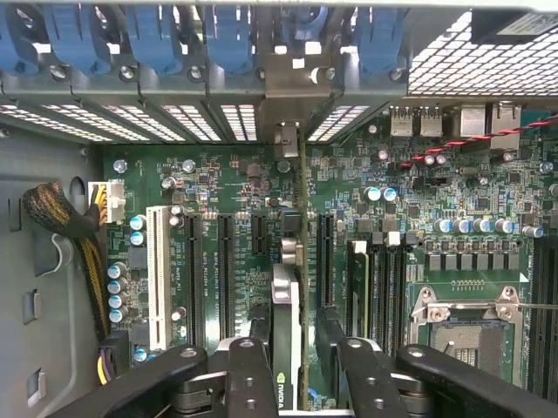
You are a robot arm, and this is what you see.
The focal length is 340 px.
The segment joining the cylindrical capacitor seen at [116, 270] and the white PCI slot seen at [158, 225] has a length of 40 mm.
